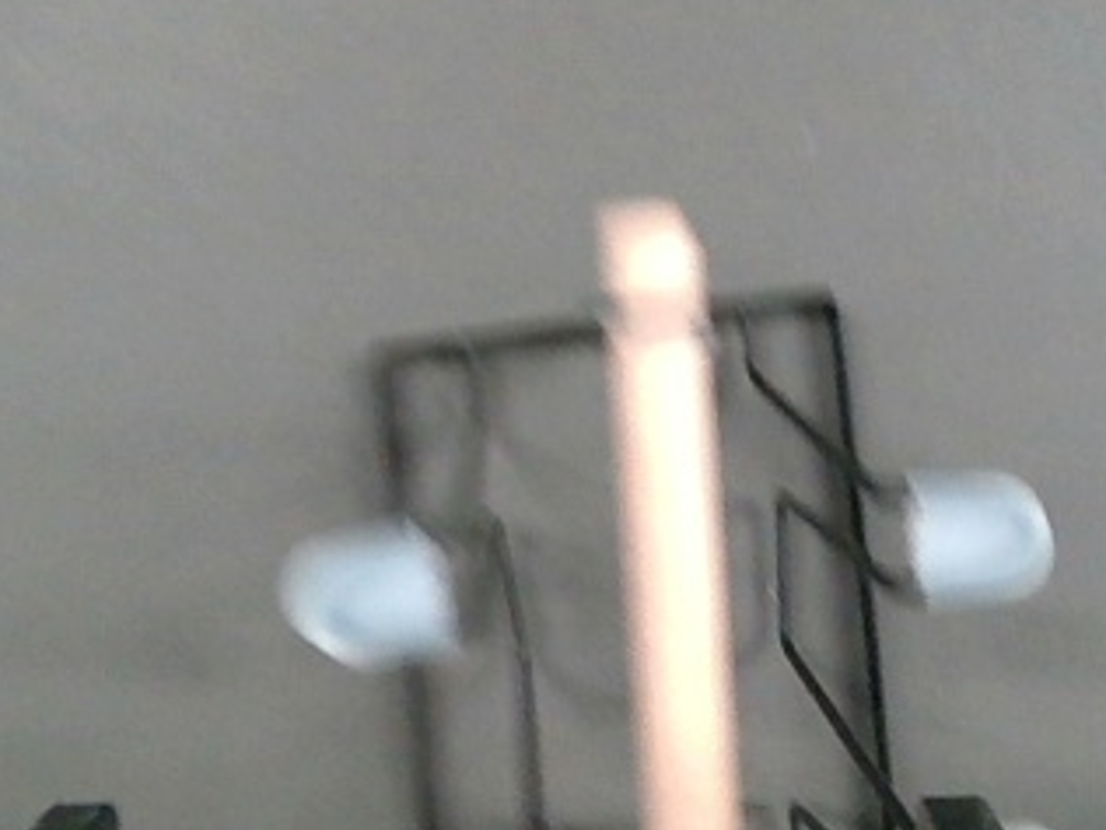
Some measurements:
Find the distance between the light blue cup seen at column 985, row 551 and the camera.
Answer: 39.7 cm
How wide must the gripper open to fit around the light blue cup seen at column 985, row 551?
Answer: 4.4 cm
